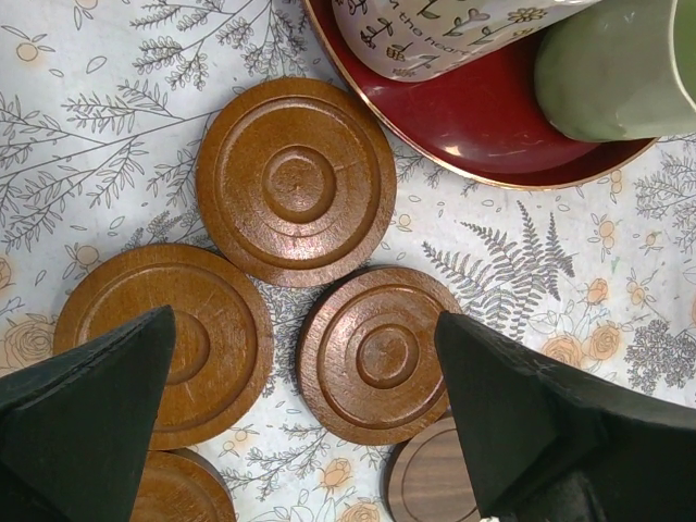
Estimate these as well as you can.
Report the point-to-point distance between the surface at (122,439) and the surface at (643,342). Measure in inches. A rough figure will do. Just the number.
15

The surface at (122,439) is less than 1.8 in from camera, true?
nope

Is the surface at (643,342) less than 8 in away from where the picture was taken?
nope

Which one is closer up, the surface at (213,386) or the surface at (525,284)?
surface at (213,386)

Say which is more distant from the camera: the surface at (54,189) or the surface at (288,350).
surface at (288,350)

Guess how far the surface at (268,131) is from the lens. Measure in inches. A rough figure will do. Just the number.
9

